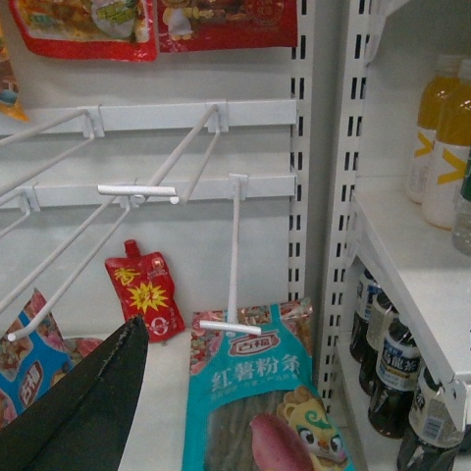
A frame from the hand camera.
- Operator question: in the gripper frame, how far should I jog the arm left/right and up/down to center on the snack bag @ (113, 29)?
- You'd move 17 cm left and 6 cm up.
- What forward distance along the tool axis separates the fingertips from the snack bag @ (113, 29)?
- 40 cm ahead.
